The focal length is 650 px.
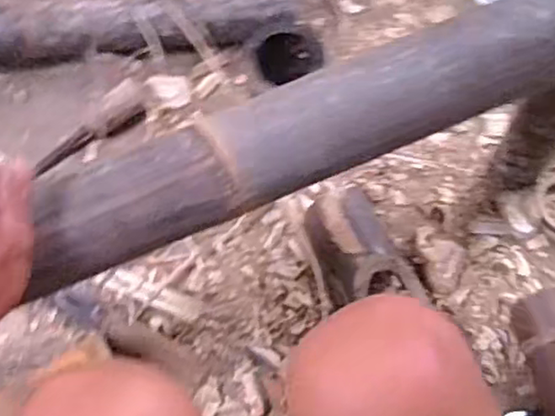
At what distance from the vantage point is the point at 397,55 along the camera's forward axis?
50.5 cm

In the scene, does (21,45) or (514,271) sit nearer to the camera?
(514,271)

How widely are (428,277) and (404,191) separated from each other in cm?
11.4

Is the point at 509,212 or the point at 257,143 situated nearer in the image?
the point at 257,143

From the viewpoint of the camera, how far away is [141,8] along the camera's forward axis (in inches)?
32.85

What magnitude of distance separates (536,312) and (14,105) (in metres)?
0.702

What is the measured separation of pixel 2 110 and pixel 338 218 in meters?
0.469

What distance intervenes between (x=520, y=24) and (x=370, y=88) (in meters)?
0.130

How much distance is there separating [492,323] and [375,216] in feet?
0.620

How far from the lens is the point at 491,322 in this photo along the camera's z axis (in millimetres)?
744

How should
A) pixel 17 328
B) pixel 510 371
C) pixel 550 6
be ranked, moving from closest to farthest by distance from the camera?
pixel 550 6 → pixel 510 371 → pixel 17 328

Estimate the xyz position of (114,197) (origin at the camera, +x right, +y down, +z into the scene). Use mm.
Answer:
(-119, -7, 487)

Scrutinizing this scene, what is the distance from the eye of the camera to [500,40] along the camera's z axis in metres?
0.515

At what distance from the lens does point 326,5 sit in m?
0.902

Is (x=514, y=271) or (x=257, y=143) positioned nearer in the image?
(x=257, y=143)

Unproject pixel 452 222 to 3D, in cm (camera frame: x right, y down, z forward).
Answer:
(21.7, 1.8, 78.9)

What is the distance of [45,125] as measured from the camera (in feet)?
2.938

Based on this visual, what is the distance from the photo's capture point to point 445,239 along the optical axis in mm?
782

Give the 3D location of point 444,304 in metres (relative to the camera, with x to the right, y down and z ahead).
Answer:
(0.199, 0.115, 0.759)

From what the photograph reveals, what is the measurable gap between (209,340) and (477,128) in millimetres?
436

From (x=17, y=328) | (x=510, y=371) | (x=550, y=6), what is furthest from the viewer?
(x=17, y=328)

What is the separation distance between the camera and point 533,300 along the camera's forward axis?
0.703 m

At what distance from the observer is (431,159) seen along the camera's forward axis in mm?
829
